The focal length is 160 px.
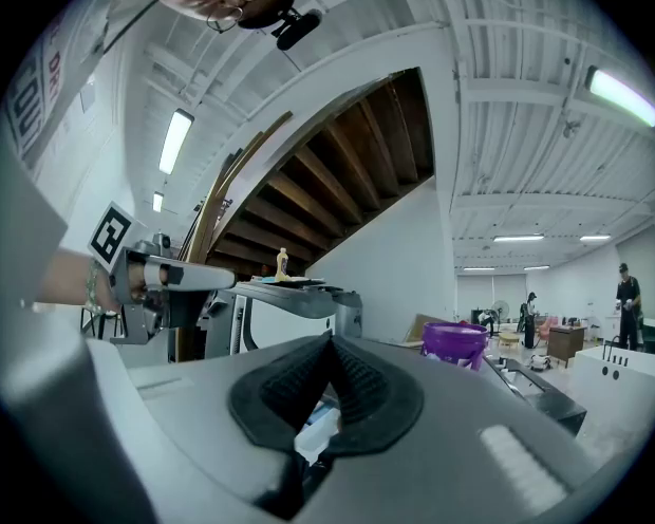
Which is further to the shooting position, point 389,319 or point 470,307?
point 470,307

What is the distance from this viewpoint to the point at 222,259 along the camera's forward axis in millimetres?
1508

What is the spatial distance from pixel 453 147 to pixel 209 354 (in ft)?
7.722

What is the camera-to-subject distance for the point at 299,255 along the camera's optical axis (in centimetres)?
193.7

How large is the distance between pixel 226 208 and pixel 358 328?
1.700 m

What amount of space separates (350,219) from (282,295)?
1.360 m

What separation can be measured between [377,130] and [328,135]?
437mm

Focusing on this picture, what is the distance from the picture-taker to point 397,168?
4.733 feet

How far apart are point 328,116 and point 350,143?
0.371 meters

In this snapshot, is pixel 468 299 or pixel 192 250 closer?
pixel 192 250

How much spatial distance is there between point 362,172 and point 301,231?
0.832 meters

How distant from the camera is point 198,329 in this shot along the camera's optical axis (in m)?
1.267

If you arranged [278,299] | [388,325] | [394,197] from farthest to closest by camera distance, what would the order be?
[394,197] → [388,325] → [278,299]

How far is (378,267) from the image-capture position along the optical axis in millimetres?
1659

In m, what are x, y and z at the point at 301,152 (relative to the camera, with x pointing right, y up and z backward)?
(-0.182, 0.747, -0.954)

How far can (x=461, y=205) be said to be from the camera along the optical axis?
1.854 meters

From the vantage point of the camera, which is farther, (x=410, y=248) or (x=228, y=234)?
(x=410, y=248)

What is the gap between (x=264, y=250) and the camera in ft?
5.746

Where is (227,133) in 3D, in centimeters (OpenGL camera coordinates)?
(-115.3, 144.6, -134.1)

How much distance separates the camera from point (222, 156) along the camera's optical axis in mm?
1504

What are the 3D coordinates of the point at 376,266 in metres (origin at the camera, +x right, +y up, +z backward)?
(0.530, -0.053, -1.673)

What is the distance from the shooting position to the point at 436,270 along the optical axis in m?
1.379

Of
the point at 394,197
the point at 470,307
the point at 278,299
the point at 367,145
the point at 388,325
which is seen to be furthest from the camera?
the point at 470,307
